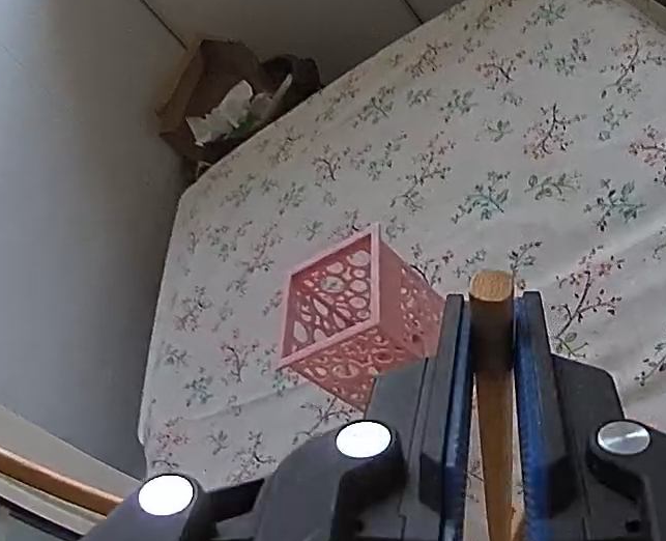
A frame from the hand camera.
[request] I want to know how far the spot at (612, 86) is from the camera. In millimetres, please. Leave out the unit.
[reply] 445
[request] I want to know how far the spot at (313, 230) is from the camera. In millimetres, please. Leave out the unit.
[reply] 609
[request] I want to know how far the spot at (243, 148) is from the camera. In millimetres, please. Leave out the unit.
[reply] 807
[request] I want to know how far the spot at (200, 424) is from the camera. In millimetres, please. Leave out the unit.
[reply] 564
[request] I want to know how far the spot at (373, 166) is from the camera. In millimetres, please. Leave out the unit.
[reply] 603
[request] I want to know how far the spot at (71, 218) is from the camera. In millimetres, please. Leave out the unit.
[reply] 805
